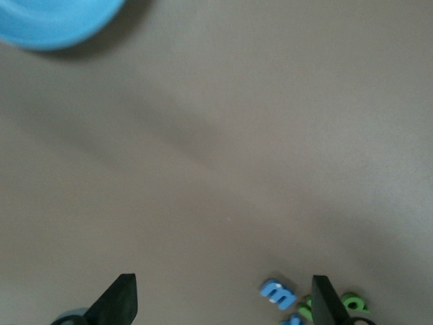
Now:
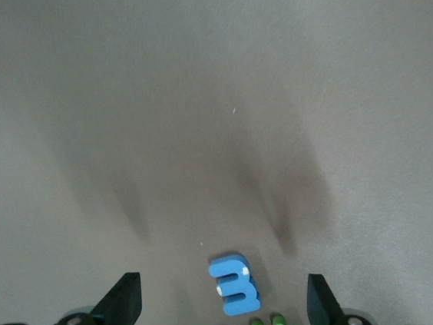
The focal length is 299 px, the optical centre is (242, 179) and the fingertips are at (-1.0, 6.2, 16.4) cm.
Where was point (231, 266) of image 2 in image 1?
[270, 287]
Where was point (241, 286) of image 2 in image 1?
[281, 293]
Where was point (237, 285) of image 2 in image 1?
[279, 293]
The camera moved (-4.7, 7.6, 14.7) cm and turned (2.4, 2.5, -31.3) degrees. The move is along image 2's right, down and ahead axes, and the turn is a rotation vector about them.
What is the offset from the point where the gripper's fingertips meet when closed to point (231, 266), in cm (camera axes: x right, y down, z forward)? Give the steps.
In image 1: (270, 287)
Lens distortion: small
Without the rotation = (270, 287) rotated by (-2.4, -2.5, 31.3) degrees = (193, 296)
Parallax in x = 193 - 231 = -38 px
Pixels from centre = 193 - 242 = -49 px
Depth = (focal length * move right - pixels from centre * move ahead) / parallax = (299 * (-4.7) - (-49) * 14.7) / (-38) = (-1405.3 - (-720.3)) / (-38) = -685 / (-38) = 18.0 cm
Right of the camera = (x - centre x) * depth / focal length = (231 - 242) * 18.0 / 299 = -0.7 cm
Down from the camera = (y - centre y) * depth / focal length = (266 - 179) * 18.0 / 299 = 5.2 cm
From the fingertips = (right, down, depth) - fingertips = (-0.7, 5.2, 18.0) - (-1.0, 6.2, 16.4) = (0.3, -1.0, 1.6) cm
Between the fingers? no
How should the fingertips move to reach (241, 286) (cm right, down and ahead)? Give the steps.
In image 1: (281, 293)
Lens distortion: small
Without the rotation = (281, 293) rotated by (-2.4, -2.5, 31.3) degrees = (200, 307)
Parallax in x = 200 - 241 = -41 px
Pixels from centre = 200 - 242 = -42 px
Depth = (focal length * move right - pixels from centre * move ahead) / parallax = (299 * (-4.7) - (-42) * 14.7) / (-41) = (-1405.3 - (-617.4)) / (-41) = -787.9 / (-41) = 19.2 cm
Right of the camera = (x - centre x) * depth / focal length = (241 - 242) * 19.2 / 299 = -0.1 cm
Down from the camera = (y - centre y) * depth / focal length = (286 - 179) * 19.2 / 299 = 6.9 cm
From the fingertips = (right, down, depth) - fingertips = (-0.1, 6.9, 19.2) - (-1.0, 6.2, 16.4) = (0.9, 0.7, 2.8) cm
Between the fingers? no
